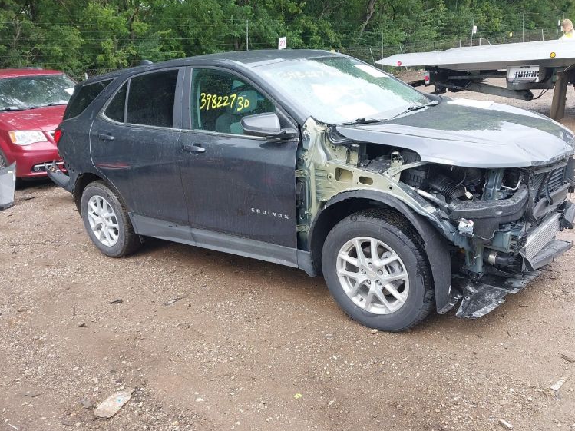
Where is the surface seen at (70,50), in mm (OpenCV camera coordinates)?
(-5694, -4328, 14355)

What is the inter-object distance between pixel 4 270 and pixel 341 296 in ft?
12.0

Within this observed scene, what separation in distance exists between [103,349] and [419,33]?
2641 cm

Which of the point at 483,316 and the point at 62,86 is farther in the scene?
the point at 62,86

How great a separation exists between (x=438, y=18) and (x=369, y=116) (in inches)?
1117

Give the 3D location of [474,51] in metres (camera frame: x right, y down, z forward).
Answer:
(3.97, -3.48, 11.44)

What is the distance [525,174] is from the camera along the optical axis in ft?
11.0

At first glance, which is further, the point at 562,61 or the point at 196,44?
the point at 196,44

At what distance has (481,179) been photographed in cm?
339

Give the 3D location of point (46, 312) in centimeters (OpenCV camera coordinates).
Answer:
(-199, 80, 454)

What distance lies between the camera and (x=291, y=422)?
2.96 metres

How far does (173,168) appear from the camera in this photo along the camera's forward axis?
4544mm

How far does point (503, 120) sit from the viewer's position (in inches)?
154

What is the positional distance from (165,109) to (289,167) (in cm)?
147

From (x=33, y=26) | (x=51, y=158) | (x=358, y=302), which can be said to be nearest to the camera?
(x=358, y=302)

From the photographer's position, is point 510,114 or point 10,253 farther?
point 10,253

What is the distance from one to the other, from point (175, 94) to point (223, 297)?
1736 millimetres

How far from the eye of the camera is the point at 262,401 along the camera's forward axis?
3.17 metres

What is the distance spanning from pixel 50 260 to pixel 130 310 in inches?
69.2

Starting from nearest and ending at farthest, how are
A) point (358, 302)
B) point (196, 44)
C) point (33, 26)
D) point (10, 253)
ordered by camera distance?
point (358, 302)
point (10, 253)
point (33, 26)
point (196, 44)

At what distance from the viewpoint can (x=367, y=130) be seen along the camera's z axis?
3573 mm

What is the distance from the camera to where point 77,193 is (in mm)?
5712

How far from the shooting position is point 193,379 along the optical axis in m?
3.43
